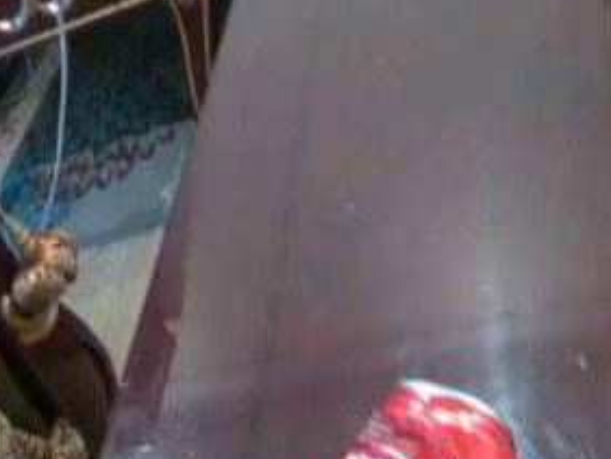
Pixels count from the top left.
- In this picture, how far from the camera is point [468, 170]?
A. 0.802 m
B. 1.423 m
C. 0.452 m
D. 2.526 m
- C
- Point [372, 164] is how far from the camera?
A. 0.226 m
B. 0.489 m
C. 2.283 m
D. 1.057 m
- B
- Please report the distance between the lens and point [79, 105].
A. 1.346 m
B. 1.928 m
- B
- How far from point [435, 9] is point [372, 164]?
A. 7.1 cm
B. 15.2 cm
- B
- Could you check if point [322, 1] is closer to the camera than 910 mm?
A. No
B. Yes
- B
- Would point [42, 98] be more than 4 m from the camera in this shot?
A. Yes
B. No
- B
